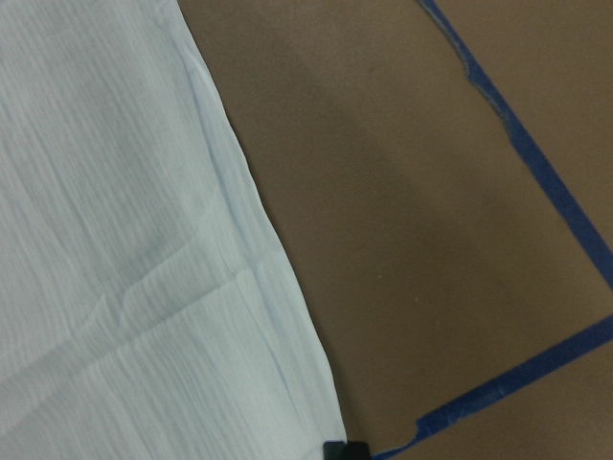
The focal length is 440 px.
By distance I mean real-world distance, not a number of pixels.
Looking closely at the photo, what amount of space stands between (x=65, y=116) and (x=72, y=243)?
0.081 m

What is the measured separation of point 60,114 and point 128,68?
52 mm

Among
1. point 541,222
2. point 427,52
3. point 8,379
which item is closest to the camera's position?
point 541,222

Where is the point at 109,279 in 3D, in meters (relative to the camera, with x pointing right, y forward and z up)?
(-0.116, 0.260, -0.030)

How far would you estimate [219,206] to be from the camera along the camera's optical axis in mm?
253

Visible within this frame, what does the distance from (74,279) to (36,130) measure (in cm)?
9.9

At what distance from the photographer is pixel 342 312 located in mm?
234

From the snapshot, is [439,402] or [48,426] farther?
[48,426]

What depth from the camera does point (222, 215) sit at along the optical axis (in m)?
0.252

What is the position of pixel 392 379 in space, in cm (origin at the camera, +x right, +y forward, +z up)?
(4.3, 22.6, -7.7)

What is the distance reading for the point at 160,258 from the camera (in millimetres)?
258

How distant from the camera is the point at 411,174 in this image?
235 mm

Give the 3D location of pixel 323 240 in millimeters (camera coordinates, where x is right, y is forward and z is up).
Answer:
(8, 241, -6)

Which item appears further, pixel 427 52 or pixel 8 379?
pixel 8 379

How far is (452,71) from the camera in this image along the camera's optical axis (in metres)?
0.237

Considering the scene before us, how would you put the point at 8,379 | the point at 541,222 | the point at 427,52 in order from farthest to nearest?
1. the point at 8,379
2. the point at 427,52
3. the point at 541,222

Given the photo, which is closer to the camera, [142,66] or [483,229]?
[483,229]

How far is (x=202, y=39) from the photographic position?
0.877 feet

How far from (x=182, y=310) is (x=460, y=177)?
0.552 ft

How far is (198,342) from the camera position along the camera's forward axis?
24.7 centimetres

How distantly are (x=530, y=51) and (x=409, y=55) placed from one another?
62 mm

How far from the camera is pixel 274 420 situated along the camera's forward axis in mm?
234

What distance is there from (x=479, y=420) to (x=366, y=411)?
5.5 centimetres
